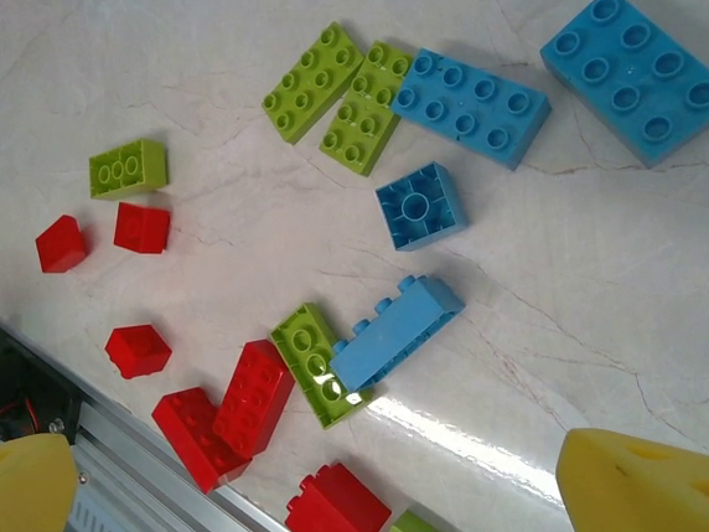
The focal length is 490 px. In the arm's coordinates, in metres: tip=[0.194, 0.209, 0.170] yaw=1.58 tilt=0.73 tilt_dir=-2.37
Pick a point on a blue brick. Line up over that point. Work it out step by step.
Blue brick: pixel (638, 79)
Where the gripper would land: (493, 358)
Error right in the picture ~ 0.060 m
Error up in the picture ~ 0.109 m
Picture right, in the arm's axes = (cos(yaw), sin(yaw)) = (cos(1.58), sin(1.58)) = (-0.009, 1.000)
Picture up, in the arm's axes = (-sin(yaw), cos(yaw)) = (-1.000, -0.009)
Move = error right * picture right + error up * picture up = 0.060 * (-0.009, 1.000) + 0.109 * (-1.000, -0.009) = (-0.110, 0.059) m
Goal = tip + move = (0.194, 0.209) + (-0.110, 0.059) = (0.084, 0.268) m
Distance to move = sqrt((-0.110)**2 + 0.059**2) = 0.125 m
Lined up before the move (within 0.02 m)? 0.125 >= 0.02, so no
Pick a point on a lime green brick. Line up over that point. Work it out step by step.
Lime green brick: pixel (132, 169)
Where the gripper would land: (493, 358)
Error right in the picture ~ -0.240 m
Error up in the picture ~ 0.123 m
Picture right, in the arm's axes = (cos(yaw), sin(yaw)) = (cos(1.58), sin(1.58)) = (-0.009, 1.000)
Picture up, in the arm's axes = (-sin(yaw), cos(yaw)) = (-1.000, -0.009)
Move = error right * picture right + error up * picture up = -0.240 * (-0.009, 1.000) + 0.123 * (-1.000, -0.009) = (-0.121, -0.241) m
Goal = tip + move = (0.194, 0.209) + (-0.121, -0.241) = (0.073, -0.032) m
Distance to move = sqrt((-0.121)**2 + (-0.241)**2) = 0.270 m
Lined up before the move (within 0.02 m)? 0.270 >= 0.02, so no
